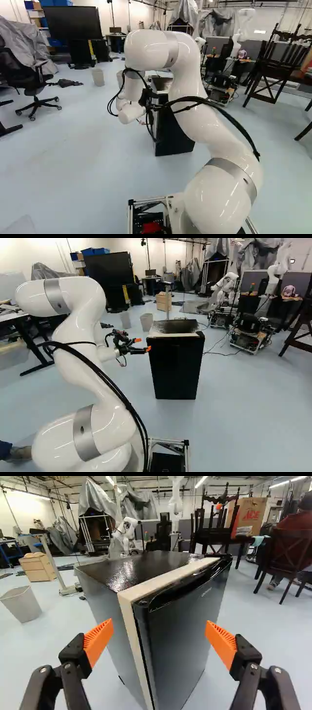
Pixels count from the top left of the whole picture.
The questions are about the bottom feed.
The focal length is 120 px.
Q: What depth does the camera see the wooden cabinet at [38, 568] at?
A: It's roughly 2.40 meters from the lens.
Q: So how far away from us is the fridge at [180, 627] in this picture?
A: Depth: 0.31 meters.
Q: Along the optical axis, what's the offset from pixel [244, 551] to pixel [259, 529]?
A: My estimate is -1.54 meters.
